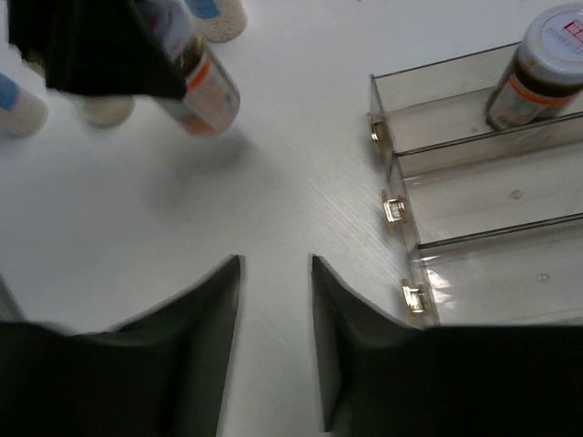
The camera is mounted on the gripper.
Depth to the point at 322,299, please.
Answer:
4.4 inches
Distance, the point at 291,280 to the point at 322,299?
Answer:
9.6 inches
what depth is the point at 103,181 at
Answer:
16.7 inches
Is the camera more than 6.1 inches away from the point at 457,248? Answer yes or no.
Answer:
Yes
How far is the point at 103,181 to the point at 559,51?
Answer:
18.0 inches
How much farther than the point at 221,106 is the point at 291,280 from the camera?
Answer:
2.3 inches
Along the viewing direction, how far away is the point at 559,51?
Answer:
10.1 inches
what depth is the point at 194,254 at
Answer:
14.9 inches
